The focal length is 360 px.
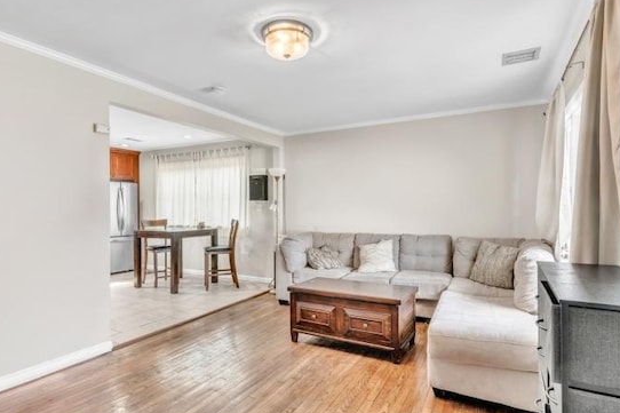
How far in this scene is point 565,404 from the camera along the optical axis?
0.96 m

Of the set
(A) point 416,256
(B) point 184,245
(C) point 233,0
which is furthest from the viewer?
(B) point 184,245

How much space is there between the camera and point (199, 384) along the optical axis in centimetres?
251

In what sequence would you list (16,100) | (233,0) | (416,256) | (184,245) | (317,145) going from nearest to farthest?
(233,0)
(16,100)
(416,256)
(317,145)
(184,245)

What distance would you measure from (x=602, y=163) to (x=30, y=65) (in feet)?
11.8

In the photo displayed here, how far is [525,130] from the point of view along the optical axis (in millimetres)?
4299

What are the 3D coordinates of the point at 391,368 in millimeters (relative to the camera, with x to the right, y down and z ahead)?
(629, 1254, 2796)

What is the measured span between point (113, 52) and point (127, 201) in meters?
4.81

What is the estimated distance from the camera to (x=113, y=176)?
22.6 feet

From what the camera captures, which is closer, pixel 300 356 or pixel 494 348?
pixel 494 348

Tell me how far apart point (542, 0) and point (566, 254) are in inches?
77.9

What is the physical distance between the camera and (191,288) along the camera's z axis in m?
5.44

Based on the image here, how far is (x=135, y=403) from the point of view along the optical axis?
227cm

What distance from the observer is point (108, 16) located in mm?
2272

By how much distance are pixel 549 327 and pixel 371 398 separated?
1.60 m

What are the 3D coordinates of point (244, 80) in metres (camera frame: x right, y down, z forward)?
(-0.63, -1.20, 3.45)

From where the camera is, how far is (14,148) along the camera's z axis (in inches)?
101

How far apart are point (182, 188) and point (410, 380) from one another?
541cm

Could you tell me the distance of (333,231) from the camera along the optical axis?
5.43 metres

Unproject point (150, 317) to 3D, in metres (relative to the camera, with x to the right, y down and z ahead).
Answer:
(-1.79, 1.24, 4.01)

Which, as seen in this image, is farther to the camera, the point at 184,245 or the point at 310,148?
the point at 184,245

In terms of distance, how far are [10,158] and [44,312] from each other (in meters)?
1.16

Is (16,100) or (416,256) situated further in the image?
(416,256)
